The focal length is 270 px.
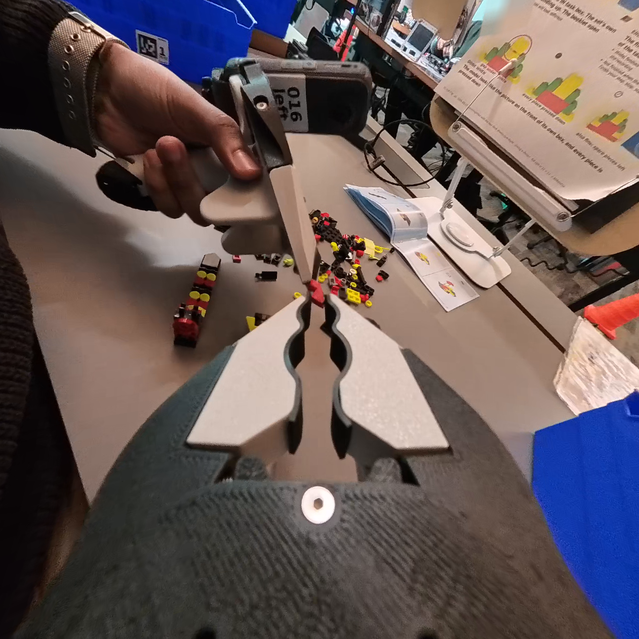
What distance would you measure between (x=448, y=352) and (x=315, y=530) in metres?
0.324

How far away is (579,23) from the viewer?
0.323 meters

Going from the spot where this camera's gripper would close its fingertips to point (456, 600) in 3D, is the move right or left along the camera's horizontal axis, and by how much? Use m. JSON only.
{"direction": "right", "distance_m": 0.020}

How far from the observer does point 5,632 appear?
0.123m

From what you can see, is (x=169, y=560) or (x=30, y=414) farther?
(x=30, y=414)

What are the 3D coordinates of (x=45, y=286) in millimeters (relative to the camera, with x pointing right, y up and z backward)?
(-199, 24, -194)

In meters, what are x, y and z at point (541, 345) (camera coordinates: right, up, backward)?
(0.354, -0.042, -0.427)

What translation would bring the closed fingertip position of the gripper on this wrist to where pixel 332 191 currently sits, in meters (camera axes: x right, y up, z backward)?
(0.021, 0.194, -0.284)

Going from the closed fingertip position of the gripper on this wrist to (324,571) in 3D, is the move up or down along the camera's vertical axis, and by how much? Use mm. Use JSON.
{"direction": "down", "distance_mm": 54}

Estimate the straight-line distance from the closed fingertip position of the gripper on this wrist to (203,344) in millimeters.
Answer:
119

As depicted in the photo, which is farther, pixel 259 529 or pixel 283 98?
pixel 283 98

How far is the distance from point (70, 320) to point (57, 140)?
0.139 metres

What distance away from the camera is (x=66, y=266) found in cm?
20.8

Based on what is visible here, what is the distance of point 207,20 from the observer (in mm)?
386

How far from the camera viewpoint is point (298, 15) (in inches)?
99.07

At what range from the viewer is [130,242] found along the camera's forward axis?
241 mm

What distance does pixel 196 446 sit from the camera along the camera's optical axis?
64 millimetres

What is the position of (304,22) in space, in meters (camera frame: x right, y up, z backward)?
(-0.143, 2.810, -2.539)

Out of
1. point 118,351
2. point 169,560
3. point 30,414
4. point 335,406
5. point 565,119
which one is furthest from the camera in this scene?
point 565,119

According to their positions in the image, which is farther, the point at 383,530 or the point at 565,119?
the point at 565,119

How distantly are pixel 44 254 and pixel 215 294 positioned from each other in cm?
12.5

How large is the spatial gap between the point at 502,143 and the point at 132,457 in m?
0.499

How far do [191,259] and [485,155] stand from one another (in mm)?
405

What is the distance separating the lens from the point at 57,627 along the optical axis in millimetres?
39

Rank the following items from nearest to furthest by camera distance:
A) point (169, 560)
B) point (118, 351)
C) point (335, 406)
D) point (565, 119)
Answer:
point (169, 560)
point (335, 406)
point (118, 351)
point (565, 119)

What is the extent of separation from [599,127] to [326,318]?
0.443 metres

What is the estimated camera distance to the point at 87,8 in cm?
33.6
